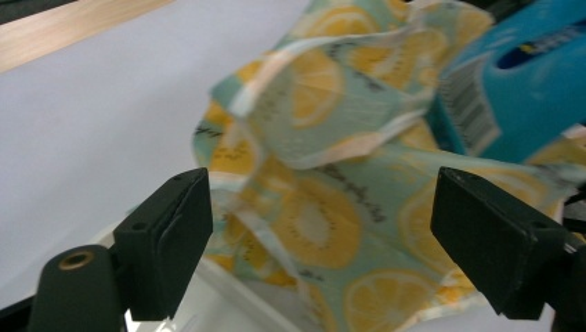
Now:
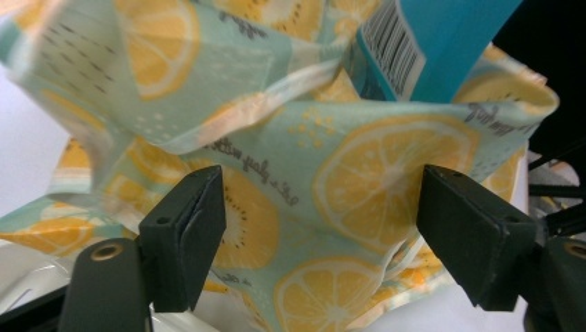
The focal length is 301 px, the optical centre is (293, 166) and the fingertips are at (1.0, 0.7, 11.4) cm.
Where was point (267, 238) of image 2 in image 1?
[349, 246]
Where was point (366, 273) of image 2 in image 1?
[425, 287]
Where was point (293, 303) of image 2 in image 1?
[360, 301]
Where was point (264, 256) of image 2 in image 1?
[343, 260]
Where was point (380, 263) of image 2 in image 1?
[439, 281]
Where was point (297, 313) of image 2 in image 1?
[362, 309]
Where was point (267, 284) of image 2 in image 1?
[340, 282]
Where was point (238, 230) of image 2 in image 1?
[324, 236]
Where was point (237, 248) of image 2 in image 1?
[320, 250]
